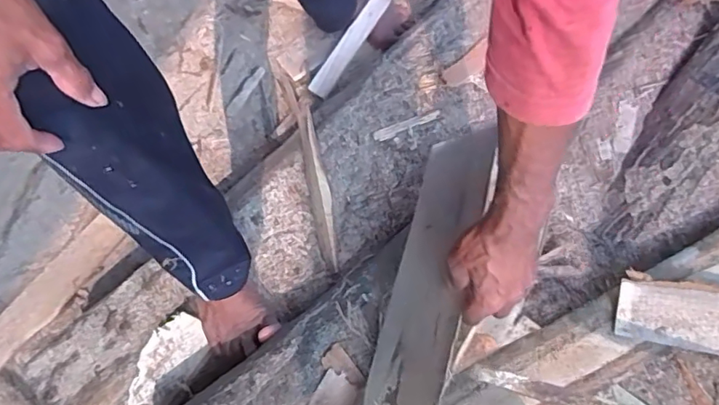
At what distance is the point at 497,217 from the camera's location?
437 millimetres

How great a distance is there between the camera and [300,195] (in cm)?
85.5

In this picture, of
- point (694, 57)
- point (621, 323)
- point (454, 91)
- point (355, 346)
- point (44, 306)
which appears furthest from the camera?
point (44, 306)

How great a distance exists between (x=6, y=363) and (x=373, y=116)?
79.7 centimetres

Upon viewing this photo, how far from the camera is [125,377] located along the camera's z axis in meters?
0.777

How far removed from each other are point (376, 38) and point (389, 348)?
2.434ft

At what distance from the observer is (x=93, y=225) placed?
1.097m

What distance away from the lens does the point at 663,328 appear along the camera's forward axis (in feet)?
1.706

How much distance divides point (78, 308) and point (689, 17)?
1.172 m

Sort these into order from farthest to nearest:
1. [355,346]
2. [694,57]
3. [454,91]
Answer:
[454,91]
[694,57]
[355,346]

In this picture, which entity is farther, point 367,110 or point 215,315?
point 367,110

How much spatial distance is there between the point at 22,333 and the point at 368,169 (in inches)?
28.42

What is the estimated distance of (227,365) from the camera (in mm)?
752

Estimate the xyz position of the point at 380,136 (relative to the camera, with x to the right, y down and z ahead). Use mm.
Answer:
(39, -105, 865)

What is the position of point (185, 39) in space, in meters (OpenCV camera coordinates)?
(-0.358, -0.340, 1.208)

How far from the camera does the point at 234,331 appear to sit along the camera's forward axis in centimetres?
75.4

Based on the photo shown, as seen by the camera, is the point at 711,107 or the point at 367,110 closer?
the point at 711,107

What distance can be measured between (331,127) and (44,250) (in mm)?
628

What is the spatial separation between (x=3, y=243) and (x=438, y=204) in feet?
3.022

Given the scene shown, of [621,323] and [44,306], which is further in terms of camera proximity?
[44,306]

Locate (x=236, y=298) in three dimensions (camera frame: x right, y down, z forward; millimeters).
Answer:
(-170, 139, 763)

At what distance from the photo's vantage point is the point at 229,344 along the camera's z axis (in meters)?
0.761

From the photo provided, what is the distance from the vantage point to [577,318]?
0.568 m
